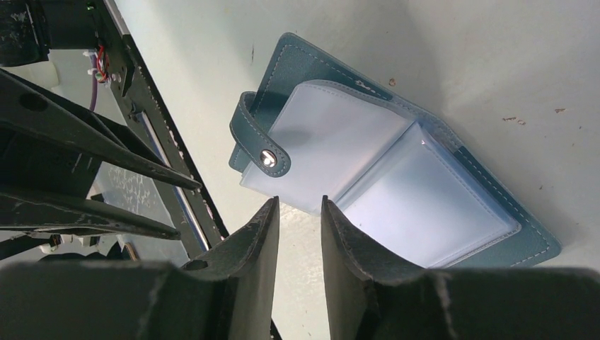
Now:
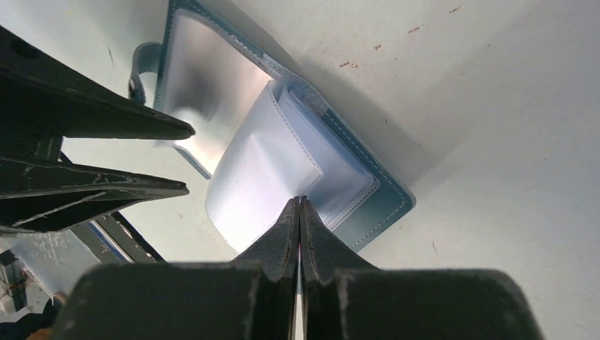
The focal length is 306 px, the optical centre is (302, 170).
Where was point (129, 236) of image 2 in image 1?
[211, 217]
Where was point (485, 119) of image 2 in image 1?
out of view
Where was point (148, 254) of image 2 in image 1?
[223, 238]
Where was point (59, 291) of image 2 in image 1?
[130, 242]
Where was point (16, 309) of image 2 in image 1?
[90, 244]
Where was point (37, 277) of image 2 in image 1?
hidden
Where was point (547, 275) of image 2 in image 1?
out of view
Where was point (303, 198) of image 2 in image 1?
moved
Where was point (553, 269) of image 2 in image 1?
out of view
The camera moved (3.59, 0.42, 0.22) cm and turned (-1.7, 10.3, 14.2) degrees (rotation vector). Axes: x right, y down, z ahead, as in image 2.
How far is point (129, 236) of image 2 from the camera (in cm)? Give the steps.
In image 1: (211, 217)
Lens distortion: small
Without the rotation = (211, 217) rotated by (1.7, -10.3, -14.2) degrees = (163, 240)
Disparity in x = 163 - 129 = 34 px
Pixels from centre = 163 - 302 = -139 px
Depth = (focal length × move right - pixels from centre × move ahead) / disparity = (306 × 3.59 - (-139) × 0.22) / 34 = (1098.54 - (-30.58)) / 34 = 1129.12 / 34 = 33.2 cm
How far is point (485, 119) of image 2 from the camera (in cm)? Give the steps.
In image 1: out of view, so can't triangulate
Estimated depth ≈ 12.1 cm
